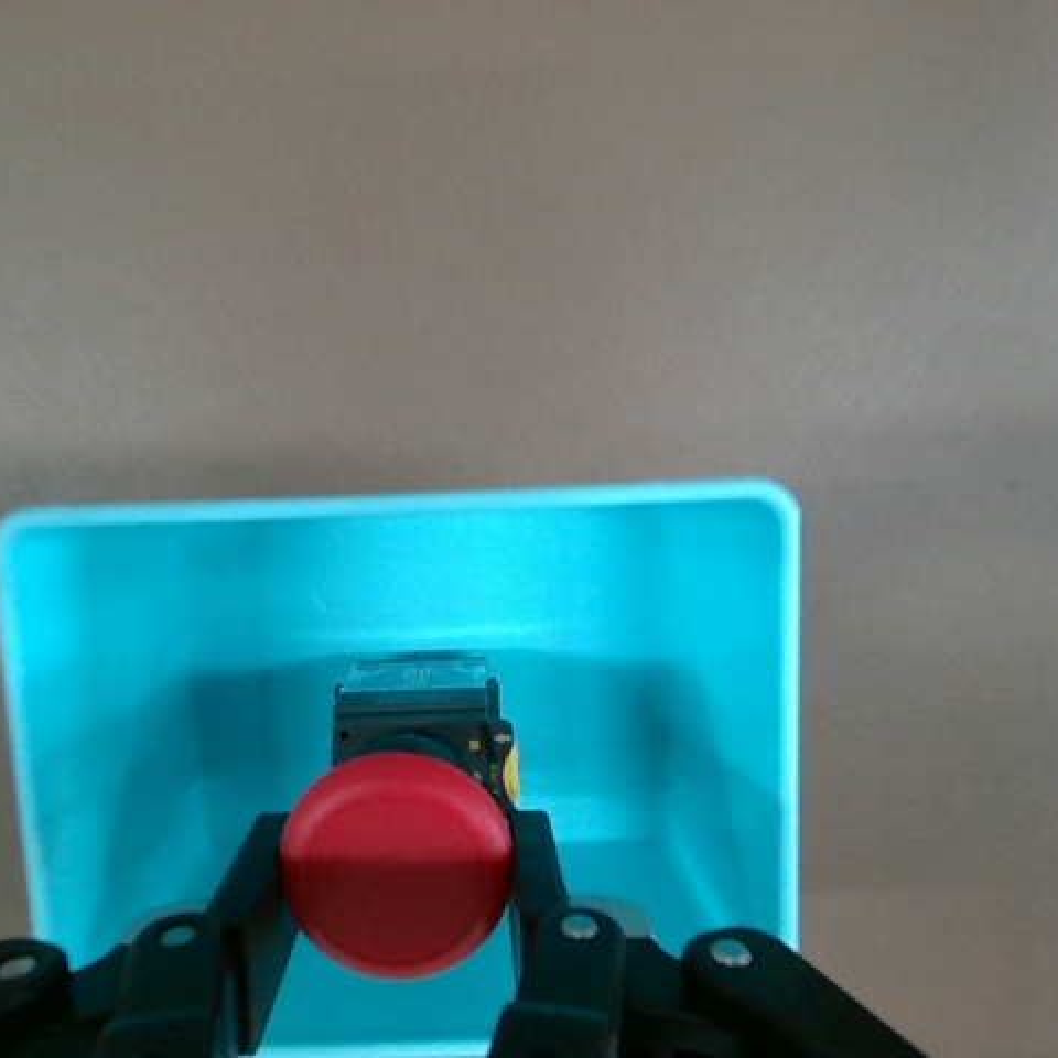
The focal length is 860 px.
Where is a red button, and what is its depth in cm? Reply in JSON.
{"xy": [397, 862], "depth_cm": 13.4}
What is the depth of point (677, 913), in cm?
20.5
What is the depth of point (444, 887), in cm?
13.4
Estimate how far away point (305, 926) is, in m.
0.136
